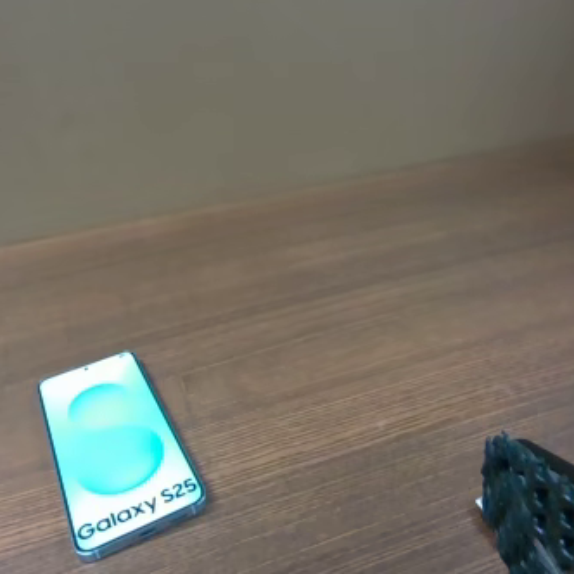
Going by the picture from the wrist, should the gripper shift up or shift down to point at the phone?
Down
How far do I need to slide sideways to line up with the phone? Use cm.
Left: 5.5cm
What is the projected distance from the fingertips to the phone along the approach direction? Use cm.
Approximately 14.6cm
